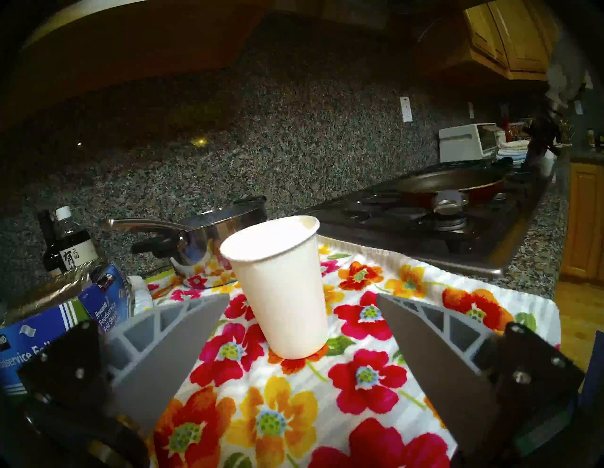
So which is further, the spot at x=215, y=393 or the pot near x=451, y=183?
pot near x=451, y=183
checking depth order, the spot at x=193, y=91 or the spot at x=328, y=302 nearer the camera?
spot at x=328, y=302
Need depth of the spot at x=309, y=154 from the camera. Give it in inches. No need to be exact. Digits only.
29
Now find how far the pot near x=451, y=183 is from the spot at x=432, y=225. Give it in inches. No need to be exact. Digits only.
8
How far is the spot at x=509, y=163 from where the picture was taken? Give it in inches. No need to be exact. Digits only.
29
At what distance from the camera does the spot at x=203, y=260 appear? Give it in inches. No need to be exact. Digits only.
14
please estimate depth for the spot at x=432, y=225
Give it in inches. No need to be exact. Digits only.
14
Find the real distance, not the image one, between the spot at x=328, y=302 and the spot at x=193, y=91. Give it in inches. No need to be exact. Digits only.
23
